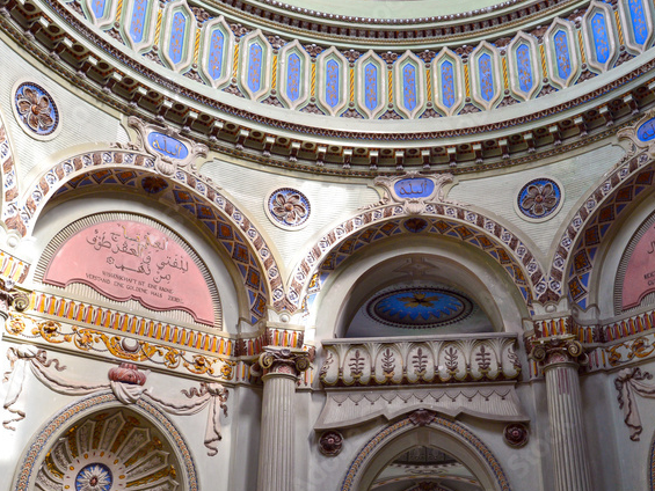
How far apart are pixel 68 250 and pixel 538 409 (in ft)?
26.9

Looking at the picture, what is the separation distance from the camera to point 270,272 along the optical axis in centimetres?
1391

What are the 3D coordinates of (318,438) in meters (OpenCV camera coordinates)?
(-0.15, 3.35, 13.31)

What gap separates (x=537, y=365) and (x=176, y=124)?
25.3 feet

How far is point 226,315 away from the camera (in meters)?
14.0

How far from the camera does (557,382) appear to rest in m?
12.4

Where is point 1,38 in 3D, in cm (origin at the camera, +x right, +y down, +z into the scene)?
(-481, -307, 1228)

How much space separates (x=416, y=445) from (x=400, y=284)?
3644 mm

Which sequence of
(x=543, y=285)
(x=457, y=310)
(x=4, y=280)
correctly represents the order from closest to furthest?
(x=4, y=280) < (x=543, y=285) < (x=457, y=310)

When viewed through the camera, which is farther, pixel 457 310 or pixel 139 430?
pixel 457 310

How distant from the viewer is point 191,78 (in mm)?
14758

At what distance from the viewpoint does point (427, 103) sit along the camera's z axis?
1565 cm

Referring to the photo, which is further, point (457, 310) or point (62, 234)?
point (457, 310)

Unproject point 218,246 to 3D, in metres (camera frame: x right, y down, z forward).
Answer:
(-1.94, 0.02, 14.25)

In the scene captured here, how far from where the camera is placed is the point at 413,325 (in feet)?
59.2

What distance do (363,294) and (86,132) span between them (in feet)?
19.0

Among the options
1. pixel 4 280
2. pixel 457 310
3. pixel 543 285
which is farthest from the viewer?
pixel 457 310

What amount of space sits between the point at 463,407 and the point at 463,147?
4.97 m

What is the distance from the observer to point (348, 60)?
53.0 ft

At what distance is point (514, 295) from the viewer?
1396cm

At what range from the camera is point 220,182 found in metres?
14.3

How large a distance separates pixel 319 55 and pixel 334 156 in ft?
8.10

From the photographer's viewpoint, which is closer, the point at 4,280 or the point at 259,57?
the point at 4,280
